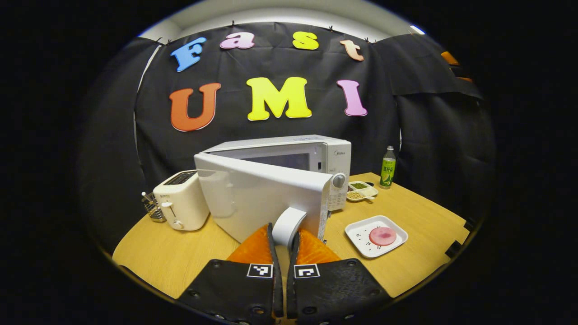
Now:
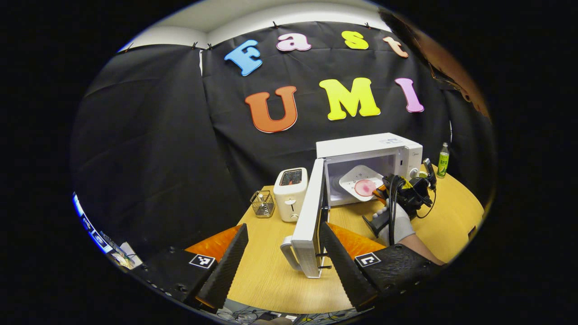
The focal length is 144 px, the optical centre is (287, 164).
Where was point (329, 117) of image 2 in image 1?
[249, 117]
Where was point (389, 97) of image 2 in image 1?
[325, 99]
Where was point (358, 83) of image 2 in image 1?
[291, 83]
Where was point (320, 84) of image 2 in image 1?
[248, 81]
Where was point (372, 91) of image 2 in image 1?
[306, 91]
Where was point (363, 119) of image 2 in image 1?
[290, 121]
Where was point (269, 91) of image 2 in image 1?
[194, 88]
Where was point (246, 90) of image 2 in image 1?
[174, 86]
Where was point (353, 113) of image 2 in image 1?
[278, 114]
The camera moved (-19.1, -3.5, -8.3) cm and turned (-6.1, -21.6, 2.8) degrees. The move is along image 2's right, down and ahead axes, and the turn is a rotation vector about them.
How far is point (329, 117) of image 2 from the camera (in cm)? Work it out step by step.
Match in image 1: (249, 117)
Lens distortion: too large to triangulate
Estimated depth: about 74.7 cm
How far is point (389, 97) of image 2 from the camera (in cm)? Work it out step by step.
Match in image 1: (325, 99)
Lens distortion: too large to triangulate
Estimated depth: about 64.0 cm
